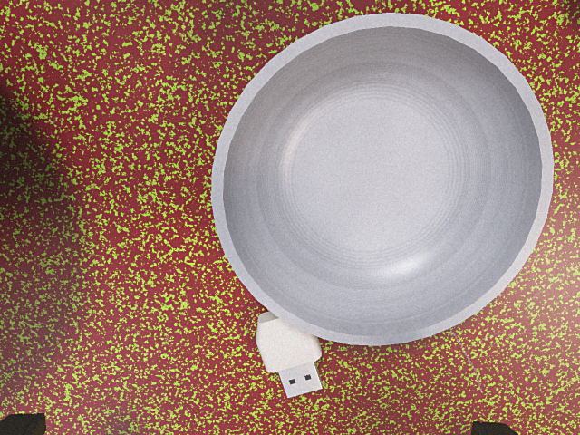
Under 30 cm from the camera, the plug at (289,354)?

yes

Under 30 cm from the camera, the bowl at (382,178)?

yes

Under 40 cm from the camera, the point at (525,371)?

yes

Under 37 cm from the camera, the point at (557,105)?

yes

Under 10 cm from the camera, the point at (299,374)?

no

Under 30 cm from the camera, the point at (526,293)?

yes

